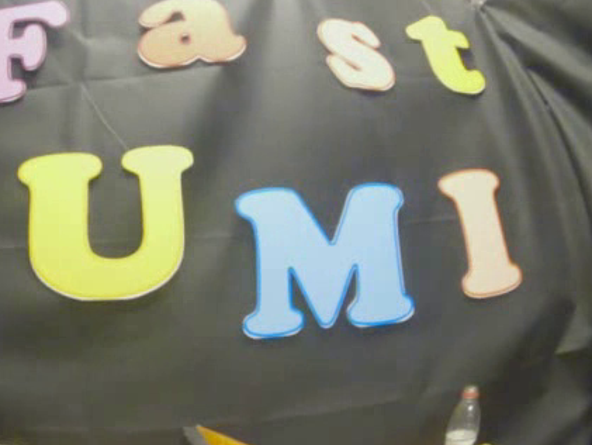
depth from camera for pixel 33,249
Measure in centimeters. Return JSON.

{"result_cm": 76.9}

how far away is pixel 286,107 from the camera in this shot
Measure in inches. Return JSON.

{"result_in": 40.8}

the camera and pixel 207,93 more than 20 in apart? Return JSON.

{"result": true}

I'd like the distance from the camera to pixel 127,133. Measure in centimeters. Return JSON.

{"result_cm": 90.9}

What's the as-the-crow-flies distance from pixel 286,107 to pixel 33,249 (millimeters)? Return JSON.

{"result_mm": 674}

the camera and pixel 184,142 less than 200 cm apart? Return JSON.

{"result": true}

